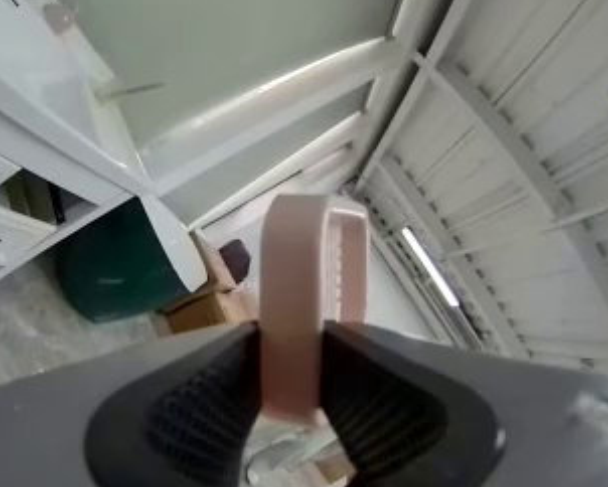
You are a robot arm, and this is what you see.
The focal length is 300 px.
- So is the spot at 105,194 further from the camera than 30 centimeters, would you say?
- yes
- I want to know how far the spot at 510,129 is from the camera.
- roughly 186.5 centimeters
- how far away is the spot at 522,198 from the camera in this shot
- roughly 224.0 centimeters
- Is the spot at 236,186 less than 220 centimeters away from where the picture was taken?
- no
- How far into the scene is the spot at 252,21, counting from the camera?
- roughly 116.2 centimeters
